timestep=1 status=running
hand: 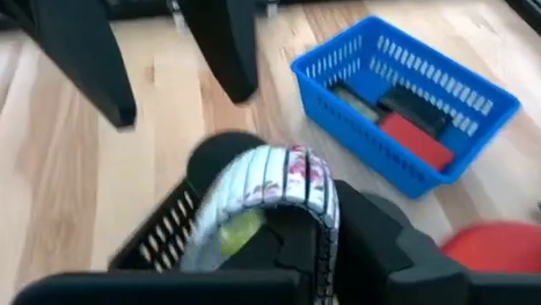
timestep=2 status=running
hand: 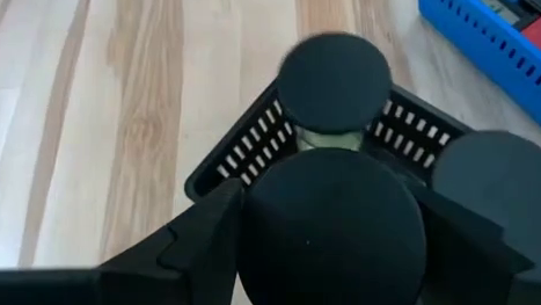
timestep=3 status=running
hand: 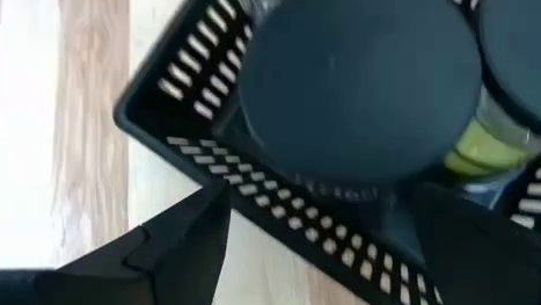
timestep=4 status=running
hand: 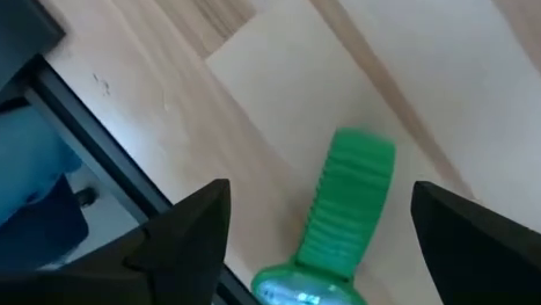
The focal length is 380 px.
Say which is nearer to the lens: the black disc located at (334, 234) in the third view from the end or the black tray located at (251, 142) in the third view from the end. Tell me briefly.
The black disc.
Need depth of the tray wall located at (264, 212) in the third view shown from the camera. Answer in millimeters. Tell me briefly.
Close to 122 mm.
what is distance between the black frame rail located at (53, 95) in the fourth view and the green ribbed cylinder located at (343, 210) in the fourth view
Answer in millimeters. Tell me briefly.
Roughly 127 mm in a straight line.
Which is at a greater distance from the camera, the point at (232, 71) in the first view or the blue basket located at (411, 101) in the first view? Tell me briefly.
That's the blue basket located at (411, 101) in the first view.
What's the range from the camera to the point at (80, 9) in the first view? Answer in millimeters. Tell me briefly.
85 mm, roughly.
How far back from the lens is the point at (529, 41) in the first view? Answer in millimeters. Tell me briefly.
Somewhere near 419 mm.
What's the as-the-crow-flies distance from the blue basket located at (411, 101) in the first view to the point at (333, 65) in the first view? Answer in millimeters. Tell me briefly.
About 79 mm.
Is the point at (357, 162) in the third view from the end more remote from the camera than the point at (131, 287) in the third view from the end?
yes
